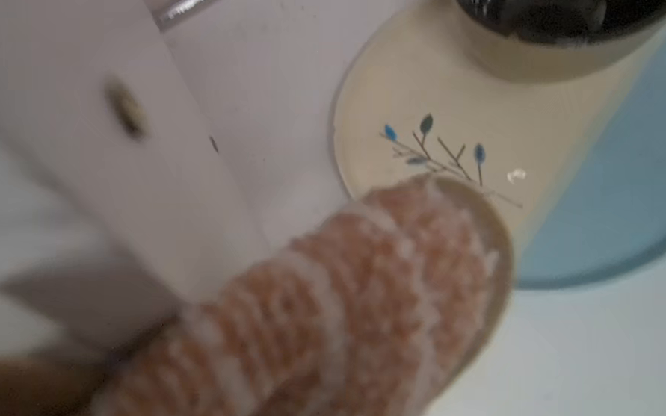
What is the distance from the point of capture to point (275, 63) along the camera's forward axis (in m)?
0.393

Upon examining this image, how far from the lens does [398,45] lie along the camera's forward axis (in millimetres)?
372

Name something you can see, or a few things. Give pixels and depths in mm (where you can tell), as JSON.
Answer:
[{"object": "striped tan cloth", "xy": [281, 386]}, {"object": "two-tone plate", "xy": [631, 175], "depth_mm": 313}]

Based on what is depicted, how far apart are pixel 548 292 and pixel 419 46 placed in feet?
0.555

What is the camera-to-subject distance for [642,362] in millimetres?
276

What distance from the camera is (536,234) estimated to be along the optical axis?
304mm

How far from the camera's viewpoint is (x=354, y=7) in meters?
0.406

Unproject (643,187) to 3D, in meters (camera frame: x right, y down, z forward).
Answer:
(0.158, -0.007, 0.310)

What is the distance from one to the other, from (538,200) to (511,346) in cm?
7.9

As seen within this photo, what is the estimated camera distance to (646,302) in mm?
289

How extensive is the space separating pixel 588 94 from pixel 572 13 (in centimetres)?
4.6

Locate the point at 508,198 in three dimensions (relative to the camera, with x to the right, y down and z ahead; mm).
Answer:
(94, -3, 314)

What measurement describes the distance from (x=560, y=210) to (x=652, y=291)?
5.6cm

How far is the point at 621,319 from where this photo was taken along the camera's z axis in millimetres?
286

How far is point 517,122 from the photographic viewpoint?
0.334 metres
